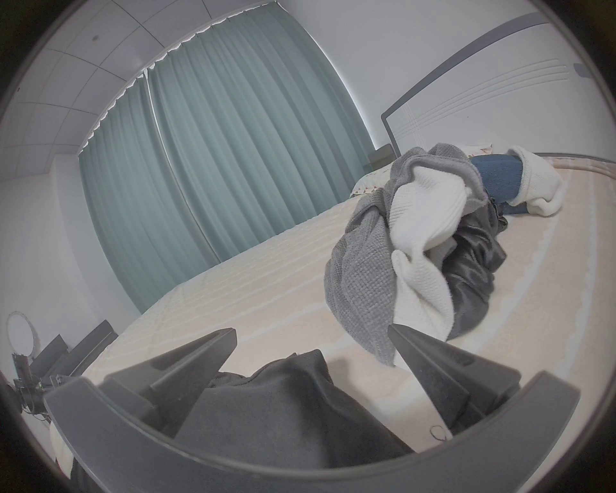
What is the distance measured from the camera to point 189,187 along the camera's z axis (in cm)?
121.7

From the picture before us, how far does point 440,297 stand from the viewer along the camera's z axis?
0.308 ft

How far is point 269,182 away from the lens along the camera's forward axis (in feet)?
4.186

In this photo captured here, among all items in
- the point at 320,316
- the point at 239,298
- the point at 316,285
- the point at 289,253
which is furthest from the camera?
the point at 289,253

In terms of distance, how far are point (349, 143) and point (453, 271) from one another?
150.3cm

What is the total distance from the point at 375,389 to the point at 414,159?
0.199m

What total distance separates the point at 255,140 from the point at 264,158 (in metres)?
0.174

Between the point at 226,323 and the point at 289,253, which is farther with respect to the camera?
the point at 289,253

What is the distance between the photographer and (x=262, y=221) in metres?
1.336

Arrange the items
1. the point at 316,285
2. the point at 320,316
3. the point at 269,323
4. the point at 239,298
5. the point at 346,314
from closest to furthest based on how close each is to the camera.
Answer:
1. the point at 346,314
2. the point at 320,316
3. the point at 269,323
4. the point at 316,285
5. the point at 239,298

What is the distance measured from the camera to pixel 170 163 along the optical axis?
3.750 ft

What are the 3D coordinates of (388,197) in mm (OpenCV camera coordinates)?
(90, -55, 171)

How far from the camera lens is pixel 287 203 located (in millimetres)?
1329

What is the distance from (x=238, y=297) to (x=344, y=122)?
5.065 feet

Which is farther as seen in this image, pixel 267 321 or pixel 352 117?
pixel 352 117

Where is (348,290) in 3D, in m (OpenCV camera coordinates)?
(0.033, 0.036, 0.130)

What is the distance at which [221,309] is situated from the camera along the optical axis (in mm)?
367

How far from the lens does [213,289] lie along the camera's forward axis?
579 millimetres

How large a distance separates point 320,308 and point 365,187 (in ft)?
3.210

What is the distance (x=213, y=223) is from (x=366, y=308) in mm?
1488

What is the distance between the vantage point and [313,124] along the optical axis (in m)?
1.201

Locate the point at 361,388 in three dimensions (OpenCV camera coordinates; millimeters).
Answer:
(42, 112, 103)

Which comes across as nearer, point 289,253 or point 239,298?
point 239,298
